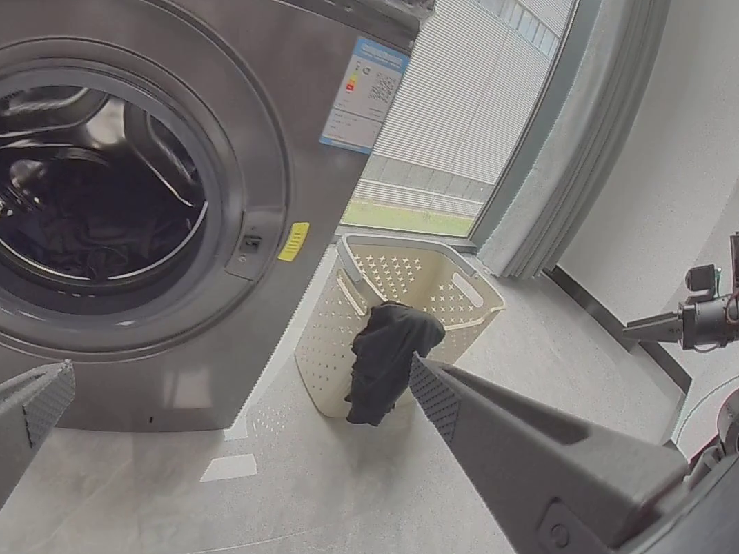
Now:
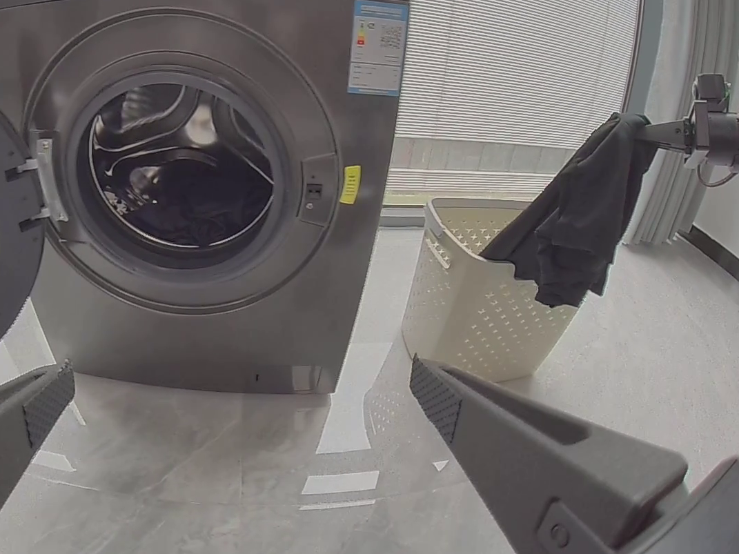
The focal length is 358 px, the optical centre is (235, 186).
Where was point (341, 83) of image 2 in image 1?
[314, 129]
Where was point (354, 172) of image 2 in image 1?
[301, 229]
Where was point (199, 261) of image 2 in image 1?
[94, 302]
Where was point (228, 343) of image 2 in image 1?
[123, 388]
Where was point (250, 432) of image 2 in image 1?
[144, 475]
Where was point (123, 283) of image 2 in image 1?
out of view
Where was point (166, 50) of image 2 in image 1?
[99, 41]
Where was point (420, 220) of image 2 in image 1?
hidden
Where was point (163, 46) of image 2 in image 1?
[95, 34]
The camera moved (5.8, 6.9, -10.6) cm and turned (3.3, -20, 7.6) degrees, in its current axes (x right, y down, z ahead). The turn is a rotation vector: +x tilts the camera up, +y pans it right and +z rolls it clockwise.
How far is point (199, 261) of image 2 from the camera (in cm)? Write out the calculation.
In image 1: (94, 302)
Lens distortion: too large to triangulate
Depth ≈ 57.3 cm
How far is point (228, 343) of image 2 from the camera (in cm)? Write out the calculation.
In image 1: (123, 388)
Lens distortion: too large to triangulate
Depth ≈ 59.5 cm
